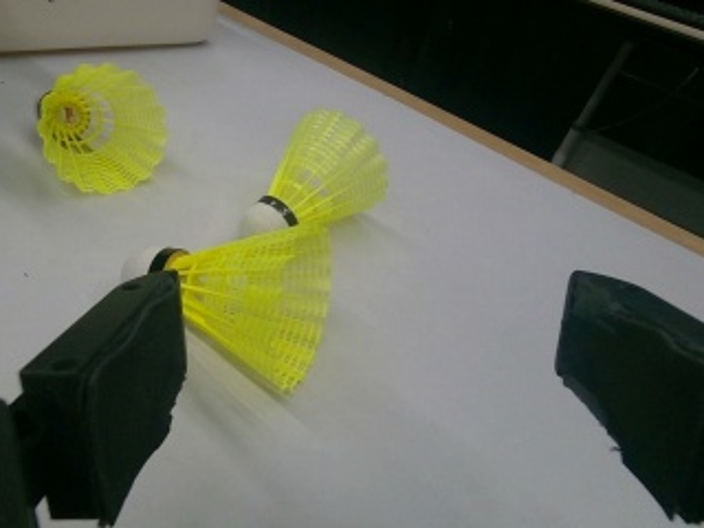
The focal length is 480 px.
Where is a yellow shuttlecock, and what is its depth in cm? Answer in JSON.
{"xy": [102, 111], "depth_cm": 25.4}
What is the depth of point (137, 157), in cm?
26.5
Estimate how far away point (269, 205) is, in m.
0.230
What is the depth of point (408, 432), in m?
0.183
